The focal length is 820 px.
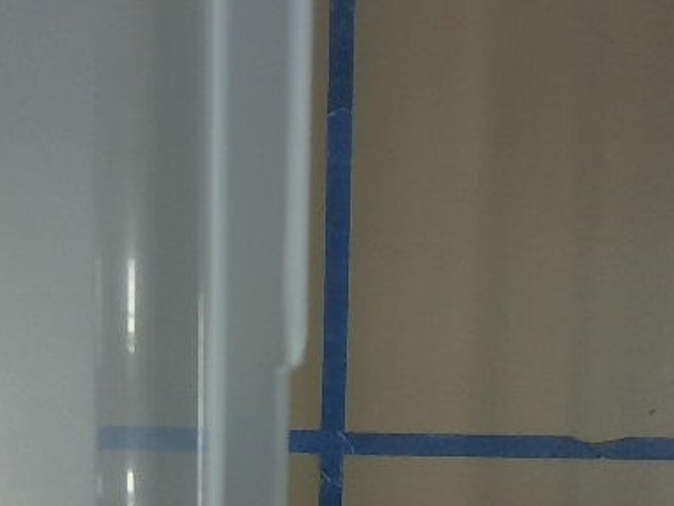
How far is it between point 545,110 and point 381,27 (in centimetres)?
7.3

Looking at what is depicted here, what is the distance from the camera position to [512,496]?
34.1cm

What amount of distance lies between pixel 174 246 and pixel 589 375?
0.179m

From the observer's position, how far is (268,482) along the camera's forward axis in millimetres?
341

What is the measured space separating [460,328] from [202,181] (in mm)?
120

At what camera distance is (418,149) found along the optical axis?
0.332 m

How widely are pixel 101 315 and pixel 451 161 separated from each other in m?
0.154

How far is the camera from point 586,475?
341 millimetres

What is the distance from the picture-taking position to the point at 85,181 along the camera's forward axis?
13.14 inches

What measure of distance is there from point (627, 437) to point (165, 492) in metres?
0.196

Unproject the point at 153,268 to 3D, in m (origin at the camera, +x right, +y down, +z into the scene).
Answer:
(-0.074, 0.006, 0.336)

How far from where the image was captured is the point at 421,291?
0.336 meters

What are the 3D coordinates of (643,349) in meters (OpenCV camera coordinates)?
(0.128, 0.040, 0.337)

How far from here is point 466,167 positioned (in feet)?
1.091

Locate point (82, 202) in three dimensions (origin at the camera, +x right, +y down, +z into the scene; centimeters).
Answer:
(-10.0, -2.0, 33.4)

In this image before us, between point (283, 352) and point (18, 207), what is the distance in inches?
4.67

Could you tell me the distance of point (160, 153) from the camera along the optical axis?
0.333 metres

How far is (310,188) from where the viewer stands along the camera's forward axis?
1.094 ft
